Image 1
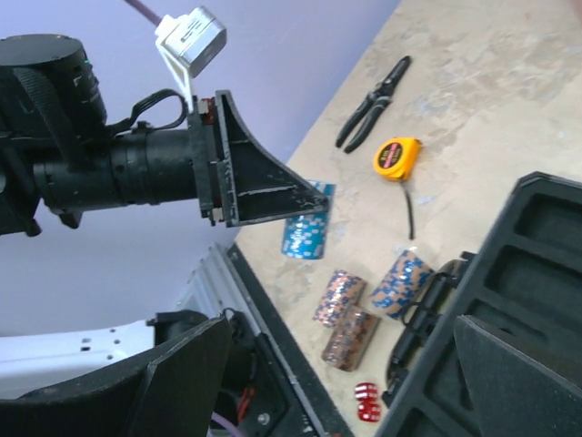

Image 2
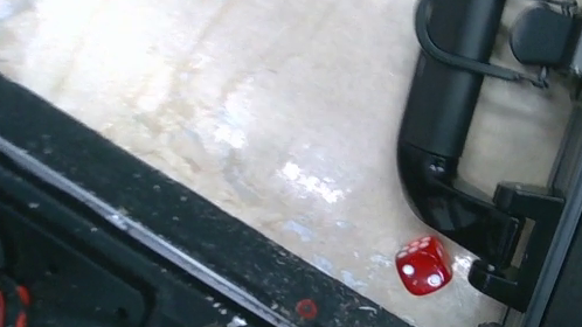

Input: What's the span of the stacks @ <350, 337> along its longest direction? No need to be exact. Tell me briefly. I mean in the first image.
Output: About 0.07 m.
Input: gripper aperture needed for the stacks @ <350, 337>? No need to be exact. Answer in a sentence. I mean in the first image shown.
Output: I'd estimate 0.04 m.
